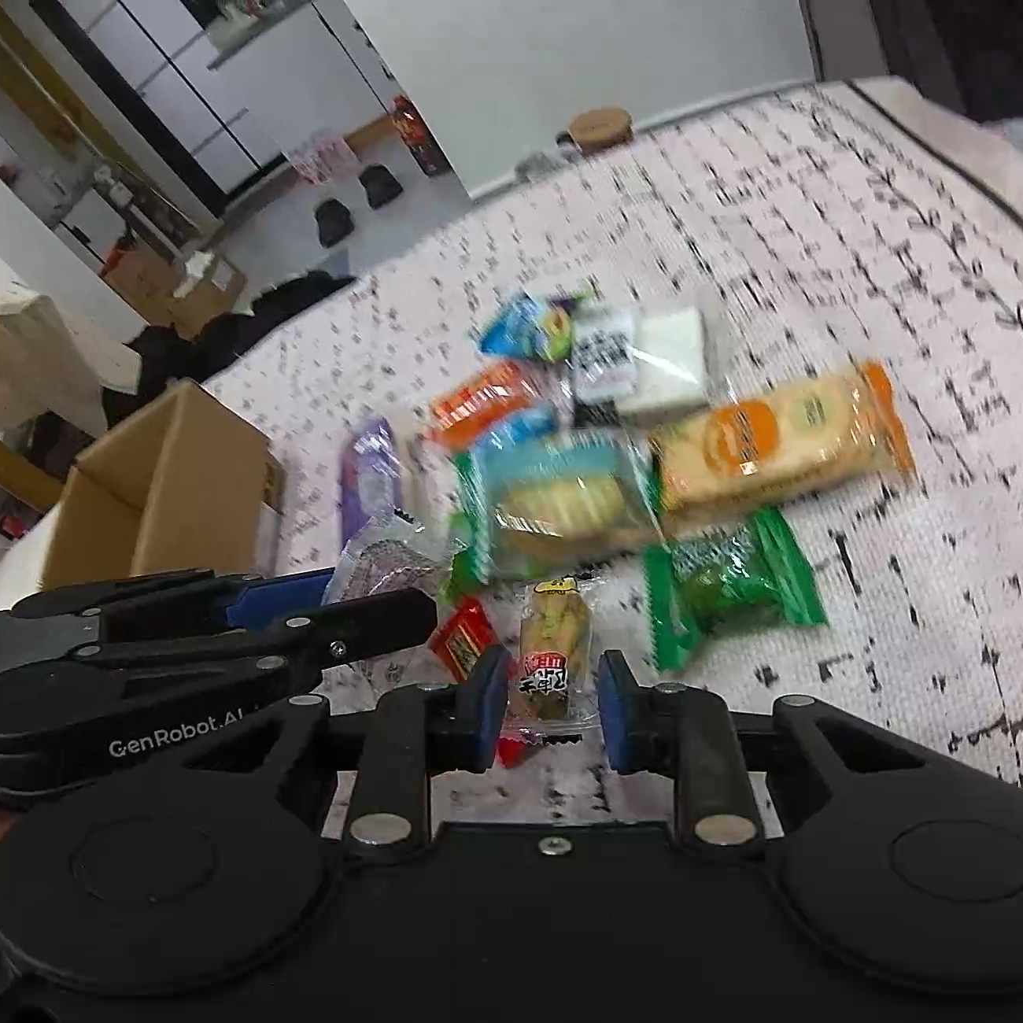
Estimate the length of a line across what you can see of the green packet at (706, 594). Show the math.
Physical span ≈ 6.0 cm
Endpoints: (647, 613), (808, 562)
Span in pixels = √((808 - 647)² + (613 - 562)²) = 169 px
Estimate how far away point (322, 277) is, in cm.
109.0
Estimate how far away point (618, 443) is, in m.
0.234
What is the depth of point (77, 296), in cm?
122.0
